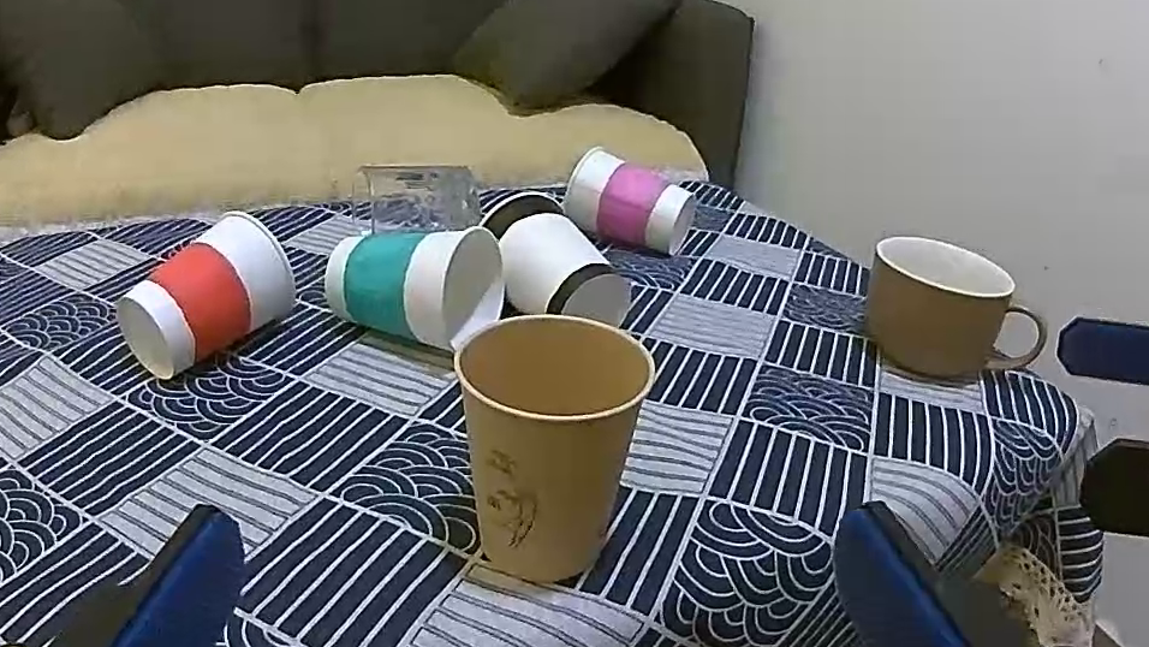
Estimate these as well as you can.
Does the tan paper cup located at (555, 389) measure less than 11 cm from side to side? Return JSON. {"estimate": true}
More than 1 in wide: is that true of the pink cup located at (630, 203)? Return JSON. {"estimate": true}
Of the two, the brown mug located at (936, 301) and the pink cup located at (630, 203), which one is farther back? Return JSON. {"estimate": "pink cup"}
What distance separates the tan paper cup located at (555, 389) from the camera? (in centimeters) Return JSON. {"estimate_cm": 29.2}
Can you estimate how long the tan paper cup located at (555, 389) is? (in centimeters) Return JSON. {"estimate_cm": 10.2}
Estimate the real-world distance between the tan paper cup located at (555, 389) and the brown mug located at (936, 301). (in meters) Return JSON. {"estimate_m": 0.262}
